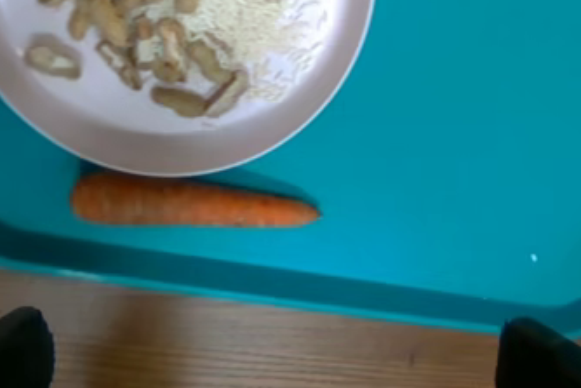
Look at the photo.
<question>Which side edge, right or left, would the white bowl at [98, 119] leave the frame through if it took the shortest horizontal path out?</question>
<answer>Left</answer>
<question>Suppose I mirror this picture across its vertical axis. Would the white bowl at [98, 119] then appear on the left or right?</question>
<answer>Right</answer>
